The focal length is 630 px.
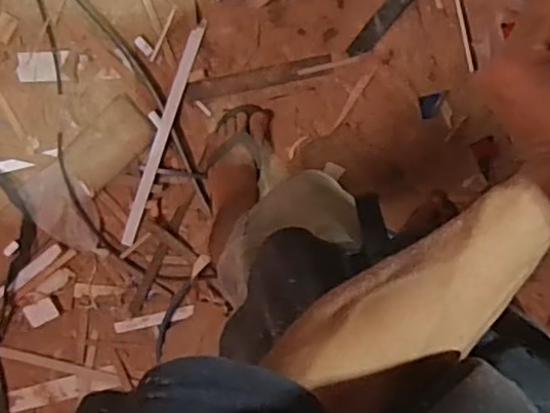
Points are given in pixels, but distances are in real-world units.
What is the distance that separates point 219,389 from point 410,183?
3.274ft

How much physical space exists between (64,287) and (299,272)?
92.0 centimetres

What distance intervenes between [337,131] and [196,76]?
303 mm

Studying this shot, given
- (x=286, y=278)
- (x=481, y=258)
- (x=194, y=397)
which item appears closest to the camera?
(x=194, y=397)

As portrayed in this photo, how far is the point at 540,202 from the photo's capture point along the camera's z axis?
376 mm

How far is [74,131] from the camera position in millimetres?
1232

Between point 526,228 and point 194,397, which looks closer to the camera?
point 194,397

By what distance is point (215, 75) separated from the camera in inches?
48.27

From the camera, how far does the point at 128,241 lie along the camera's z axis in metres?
1.30

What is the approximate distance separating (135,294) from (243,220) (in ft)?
1.73

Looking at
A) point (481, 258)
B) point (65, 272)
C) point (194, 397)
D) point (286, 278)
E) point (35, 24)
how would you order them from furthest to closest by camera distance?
point (65, 272), point (35, 24), point (286, 278), point (481, 258), point (194, 397)

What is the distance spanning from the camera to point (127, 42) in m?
1.21

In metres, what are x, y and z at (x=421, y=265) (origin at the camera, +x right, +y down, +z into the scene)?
(0.083, 0.032, 0.370)

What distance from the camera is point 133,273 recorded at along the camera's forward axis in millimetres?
1317

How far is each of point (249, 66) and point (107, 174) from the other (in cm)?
36.7

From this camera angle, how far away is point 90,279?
1320mm

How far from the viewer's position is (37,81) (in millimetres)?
1222

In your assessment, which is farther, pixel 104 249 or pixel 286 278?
pixel 104 249

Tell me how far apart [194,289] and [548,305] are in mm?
717

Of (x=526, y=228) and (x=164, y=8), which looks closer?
(x=526, y=228)

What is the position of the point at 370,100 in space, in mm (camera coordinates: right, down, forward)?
(186, -211, 1232)

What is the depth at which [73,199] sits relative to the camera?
1273mm

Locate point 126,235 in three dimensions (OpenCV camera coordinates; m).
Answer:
(-0.309, 0.056, 1.293)
